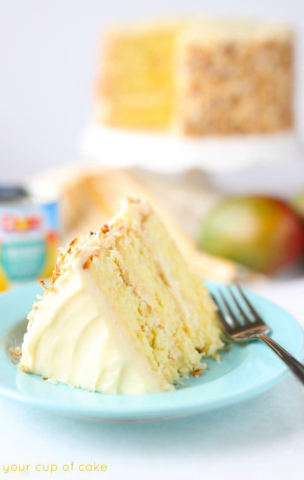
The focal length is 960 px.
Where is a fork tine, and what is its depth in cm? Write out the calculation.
Location: (239, 307)
Edges: (227, 286), (249, 324)
Size in the image = √((249 − 227)² + (324 − 286)²) = 44 px
Physical size ≈ 2.9 cm
Depth = focal length × physical size ÷ size in the image = 960 × 2.9 ÷ 44 = 63.3 cm
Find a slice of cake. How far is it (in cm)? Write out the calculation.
Location: (121, 310)
Edges: (32, 372), (186, 264)
Size in the image = √((186 − 32)² + (372 − 264)²) = 188 px
Physical size ≈ 11.0 cm
Depth = focal length × physical size ÷ size in the image = 960 × 11.0 ÷ 188 = 56.2 cm
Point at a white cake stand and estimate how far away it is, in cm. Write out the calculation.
Location: (187, 149)
Edges: (80, 146), (300, 152)
Size in the image = √((300 − 80)² + (152 − 146)²) = 220 px
Physical size ≈ 21.5 cm
Depth = focal length × physical size ÷ size in the image = 960 × 21.5 ÷ 220 = 93.8 cm
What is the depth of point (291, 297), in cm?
81.5
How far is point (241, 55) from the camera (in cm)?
96.6
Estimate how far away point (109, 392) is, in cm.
54.0
